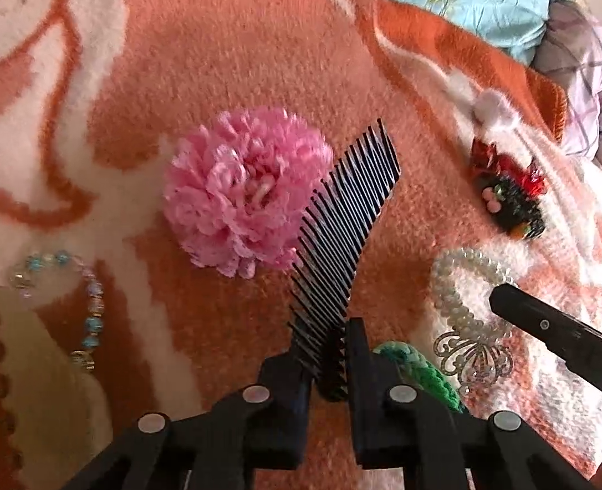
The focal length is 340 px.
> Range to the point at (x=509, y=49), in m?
0.463 m
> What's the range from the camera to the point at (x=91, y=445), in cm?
9.5 cm
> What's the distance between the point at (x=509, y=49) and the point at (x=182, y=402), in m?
0.690 m
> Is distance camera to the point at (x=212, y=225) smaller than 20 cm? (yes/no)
yes
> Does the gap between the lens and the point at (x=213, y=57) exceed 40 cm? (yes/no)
no
